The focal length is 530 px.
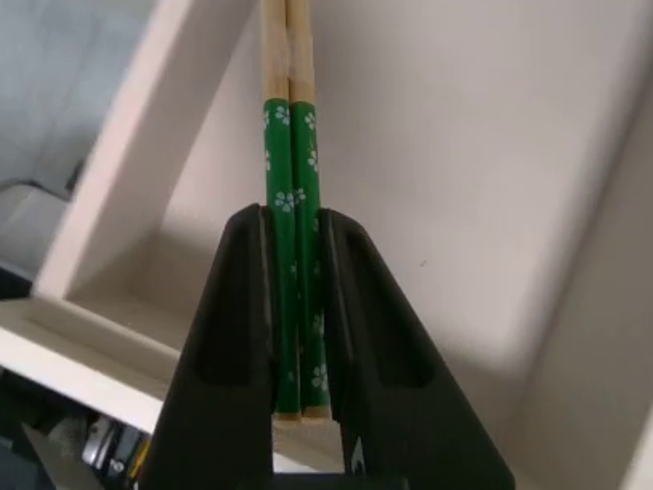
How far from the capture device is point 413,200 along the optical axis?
0.455 meters

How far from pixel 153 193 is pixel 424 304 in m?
0.236

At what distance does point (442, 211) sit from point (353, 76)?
137 millimetres

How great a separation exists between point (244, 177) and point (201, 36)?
12.9cm

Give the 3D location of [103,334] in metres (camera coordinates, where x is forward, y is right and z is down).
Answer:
(0.289, -0.128, 0.052)

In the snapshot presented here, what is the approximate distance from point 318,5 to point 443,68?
4.73 inches

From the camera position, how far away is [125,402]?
0.857 ft

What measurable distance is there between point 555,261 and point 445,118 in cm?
14.9

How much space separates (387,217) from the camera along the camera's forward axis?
1.477 ft

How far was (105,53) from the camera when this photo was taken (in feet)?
2.736

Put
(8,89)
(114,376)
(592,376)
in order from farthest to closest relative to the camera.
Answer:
(8,89)
(592,376)
(114,376)

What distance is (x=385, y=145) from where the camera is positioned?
1.494 ft

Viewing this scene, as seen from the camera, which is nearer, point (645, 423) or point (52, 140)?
point (645, 423)

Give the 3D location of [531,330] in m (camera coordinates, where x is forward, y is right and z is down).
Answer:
(0.452, 0.164, 0.069)

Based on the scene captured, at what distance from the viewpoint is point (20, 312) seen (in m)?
0.277

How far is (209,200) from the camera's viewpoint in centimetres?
43.5

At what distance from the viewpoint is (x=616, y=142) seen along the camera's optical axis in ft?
1.509

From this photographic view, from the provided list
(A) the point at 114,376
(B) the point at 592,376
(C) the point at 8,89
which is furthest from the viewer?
(C) the point at 8,89

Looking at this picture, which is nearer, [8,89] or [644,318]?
[644,318]

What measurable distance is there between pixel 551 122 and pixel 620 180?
0.074 m

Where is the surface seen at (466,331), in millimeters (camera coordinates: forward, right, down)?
(452, 113, 71)

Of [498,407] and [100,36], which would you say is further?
[100,36]

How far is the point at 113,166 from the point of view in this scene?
29.0 centimetres
